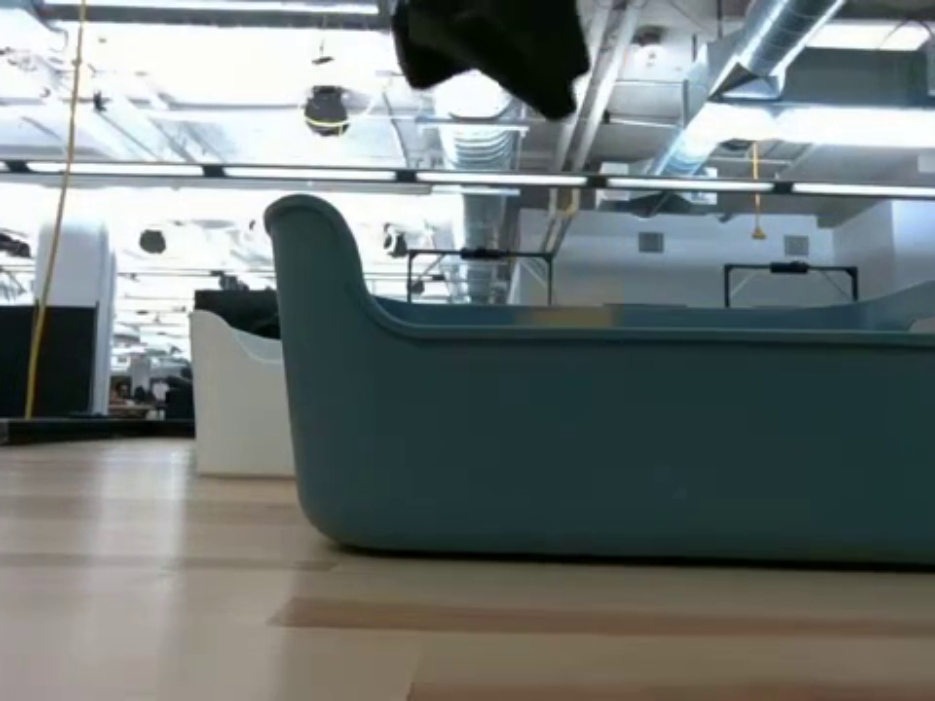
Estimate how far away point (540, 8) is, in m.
0.202
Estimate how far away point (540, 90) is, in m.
0.230
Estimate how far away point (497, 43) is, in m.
0.235
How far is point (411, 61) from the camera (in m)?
0.287
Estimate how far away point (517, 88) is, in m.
0.233
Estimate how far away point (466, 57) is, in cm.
24.1
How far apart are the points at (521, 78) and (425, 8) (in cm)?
4.7
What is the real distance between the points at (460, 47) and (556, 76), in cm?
5.2
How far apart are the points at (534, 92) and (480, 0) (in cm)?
3.7
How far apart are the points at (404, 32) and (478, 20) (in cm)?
5.5
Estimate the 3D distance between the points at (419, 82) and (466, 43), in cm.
7.8
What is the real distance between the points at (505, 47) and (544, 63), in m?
0.035
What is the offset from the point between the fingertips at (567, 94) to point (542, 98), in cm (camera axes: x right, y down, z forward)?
-0.8, -0.2, 0.9
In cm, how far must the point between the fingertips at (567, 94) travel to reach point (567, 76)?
1.4
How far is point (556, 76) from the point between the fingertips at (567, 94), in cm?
1.4
